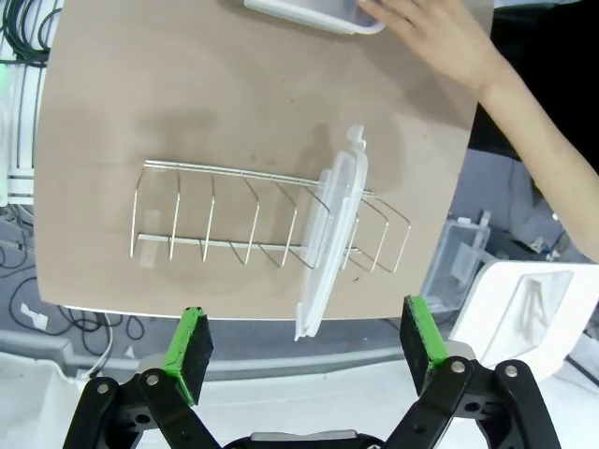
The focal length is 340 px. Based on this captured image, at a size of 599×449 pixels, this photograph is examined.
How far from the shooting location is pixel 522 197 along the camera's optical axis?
1982 millimetres

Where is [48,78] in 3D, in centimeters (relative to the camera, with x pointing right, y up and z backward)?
(-27.8, 17.0, -27.4)

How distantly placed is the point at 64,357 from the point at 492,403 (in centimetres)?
174.5

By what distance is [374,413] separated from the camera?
5.476ft

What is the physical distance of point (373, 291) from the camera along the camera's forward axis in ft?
1.762

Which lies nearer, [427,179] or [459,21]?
[459,21]

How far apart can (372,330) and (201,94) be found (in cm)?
187.3

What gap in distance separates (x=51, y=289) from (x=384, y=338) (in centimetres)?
197.9

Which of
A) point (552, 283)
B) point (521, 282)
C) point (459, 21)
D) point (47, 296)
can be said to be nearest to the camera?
point (459, 21)

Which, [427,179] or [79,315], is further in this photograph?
[79,315]

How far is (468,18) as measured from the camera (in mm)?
247

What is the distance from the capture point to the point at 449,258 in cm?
186.1

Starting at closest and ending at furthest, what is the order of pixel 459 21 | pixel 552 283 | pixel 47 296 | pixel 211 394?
pixel 459 21 < pixel 47 296 < pixel 552 283 < pixel 211 394

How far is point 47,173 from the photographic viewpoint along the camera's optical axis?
0.311m

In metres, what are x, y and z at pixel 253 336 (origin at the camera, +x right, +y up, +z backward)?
(-0.240, -0.531, -1.668)

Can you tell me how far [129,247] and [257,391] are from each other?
1506 mm

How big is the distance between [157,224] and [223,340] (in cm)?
137.3

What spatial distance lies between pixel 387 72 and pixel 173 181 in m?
0.305

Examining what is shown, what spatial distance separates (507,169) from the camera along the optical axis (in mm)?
1834

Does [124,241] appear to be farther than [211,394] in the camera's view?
No

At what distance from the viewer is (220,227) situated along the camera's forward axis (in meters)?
0.411

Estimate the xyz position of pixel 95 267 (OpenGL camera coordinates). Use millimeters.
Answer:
(-254, -45, -371)

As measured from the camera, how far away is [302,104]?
38.9cm
